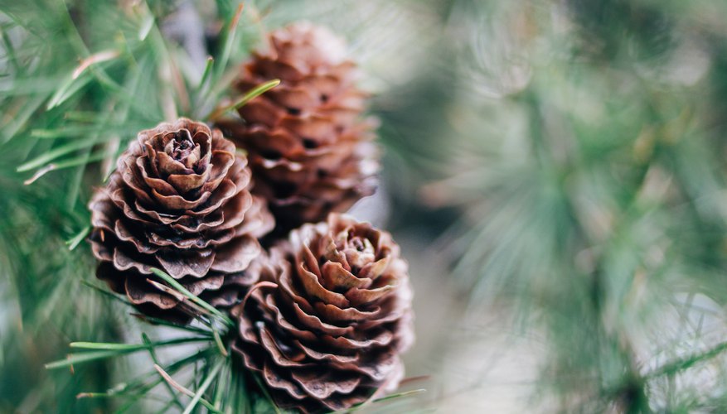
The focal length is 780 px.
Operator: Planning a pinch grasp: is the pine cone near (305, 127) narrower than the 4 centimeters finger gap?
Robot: yes
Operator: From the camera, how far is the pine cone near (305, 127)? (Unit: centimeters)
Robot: 11.2 centimeters
